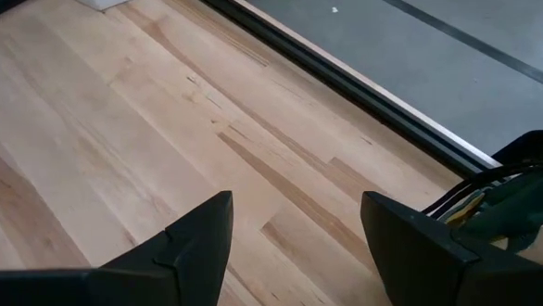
Distance of the point at column 127, row 193 from the lens?
1. 32.0 centimetres
2. 18.4 centimetres

1

Distance of the point at column 103, row 135 from the lens?
1. 35.3 centimetres
2. 7.3 centimetres
3. 16.1 centimetres
4. 77.4 centimetres

1

Distance of the point at column 220, row 180 from the lens?
1. 32.4 centimetres
2. 21.6 centimetres

1

Distance of the point at column 50, row 304 from the lens?
1. 2.2 centimetres
2. 3.5 centimetres
3. 1.4 centimetres
4. 0.8 centimetres

2

Distance of the point at column 245, row 108 from the lens?
1. 36.3 centimetres
2. 65.6 centimetres

1

Distance of the point at column 42, row 273 from the lens?
1. 10.1 centimetres
2. 5.9 centimetres
3. 3.5 centimetres
4. 17.3 centimetres

3

If I'm looking through this camera, how far away is the point at column 244, row 124?
1. 57.7 centimetres
2. 35.3 centimetres

2

Next, the distance between the point at column 42, row 273 and the point at column 245, row 108.
1. 33.5 centimetres
2. 10.4 centimetres
3. 18.7 centimetres
4. 5.8 centimetres

1

